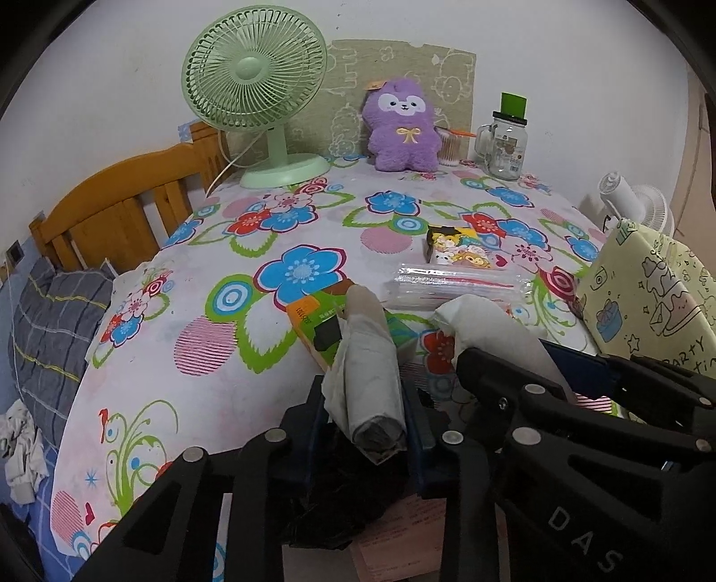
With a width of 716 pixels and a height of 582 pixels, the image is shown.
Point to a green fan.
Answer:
(255, 81)

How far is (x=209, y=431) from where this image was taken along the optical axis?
0.14 m

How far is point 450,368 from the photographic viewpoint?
0.17m

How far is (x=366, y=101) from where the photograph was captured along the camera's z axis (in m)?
0.46

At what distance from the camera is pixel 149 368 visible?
0.17m

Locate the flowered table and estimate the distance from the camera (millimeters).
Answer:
(286, 223), 309 millimeters

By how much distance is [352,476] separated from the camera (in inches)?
3.50

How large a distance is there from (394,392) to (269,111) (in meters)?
0.41

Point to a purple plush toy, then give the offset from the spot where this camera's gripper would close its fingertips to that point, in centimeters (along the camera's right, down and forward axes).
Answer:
(402, 130), offset (7.4, -35.7, 27.4)

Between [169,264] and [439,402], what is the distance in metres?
0.31

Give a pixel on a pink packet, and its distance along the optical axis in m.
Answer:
[402,541], 0.084 m

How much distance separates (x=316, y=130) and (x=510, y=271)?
50.3cm

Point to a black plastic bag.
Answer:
(330, 505)

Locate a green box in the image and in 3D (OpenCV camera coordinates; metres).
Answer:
(320,320), at (-0.025, 0.005, 0.166)

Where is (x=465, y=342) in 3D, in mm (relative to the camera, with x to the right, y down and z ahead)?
(47, 13, 118)

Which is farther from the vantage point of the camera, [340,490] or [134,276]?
[134,276]

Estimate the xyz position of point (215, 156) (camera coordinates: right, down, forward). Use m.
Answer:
(-0.317, -0.338, 0.467)

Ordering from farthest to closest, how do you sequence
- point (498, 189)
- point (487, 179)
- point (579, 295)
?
point (487, 179) > point (498, 189) > point (579, 295)

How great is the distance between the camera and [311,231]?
0.29 m

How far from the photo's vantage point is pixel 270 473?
0.201ft

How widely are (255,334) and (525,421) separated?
0.585 ft

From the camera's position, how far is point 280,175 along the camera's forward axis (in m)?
0.41

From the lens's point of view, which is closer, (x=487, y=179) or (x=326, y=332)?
(x=326, y=332)
